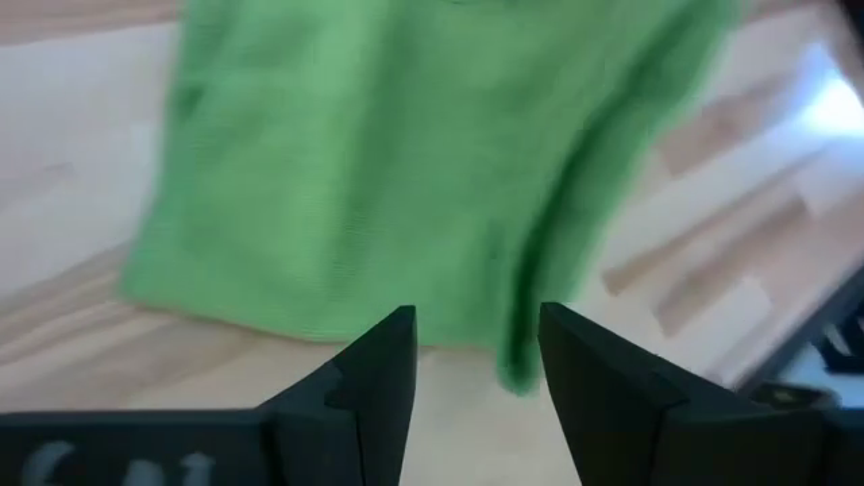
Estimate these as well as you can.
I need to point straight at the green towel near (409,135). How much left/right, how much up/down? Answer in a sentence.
Move 25mm to the left and 32mm up to align with the green towel near (409,135).
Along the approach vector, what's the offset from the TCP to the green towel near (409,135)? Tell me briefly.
Roughly 143mm ahead of the tips.
